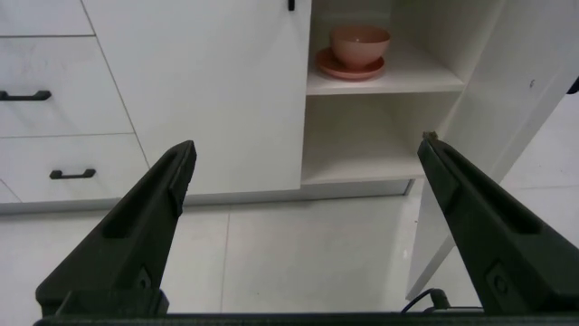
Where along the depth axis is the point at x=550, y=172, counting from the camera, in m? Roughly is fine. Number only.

1.08

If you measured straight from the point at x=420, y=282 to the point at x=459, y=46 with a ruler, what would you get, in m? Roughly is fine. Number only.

0.56

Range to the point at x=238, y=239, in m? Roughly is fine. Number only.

0.82

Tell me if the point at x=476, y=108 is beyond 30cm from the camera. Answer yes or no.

yes

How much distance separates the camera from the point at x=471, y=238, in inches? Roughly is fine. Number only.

4

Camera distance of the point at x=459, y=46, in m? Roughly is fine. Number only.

0.68

